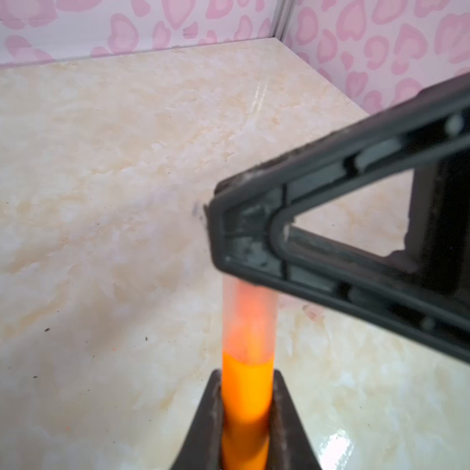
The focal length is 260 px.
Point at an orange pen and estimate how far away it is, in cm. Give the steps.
Pixel: (239, 385)
Endpoints: (222, 373), (273, 374)
Apparent size = sqrt((273 - 222)^2 + (374 - 373)^2) = 51 px
True size: about 1.4 cm
Depth = focal length * true size / apparent size = 260 * 1.4 / 51 = 7.1 cm
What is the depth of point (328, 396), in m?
0.254
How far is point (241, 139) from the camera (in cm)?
42.4
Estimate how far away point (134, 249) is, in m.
0.282
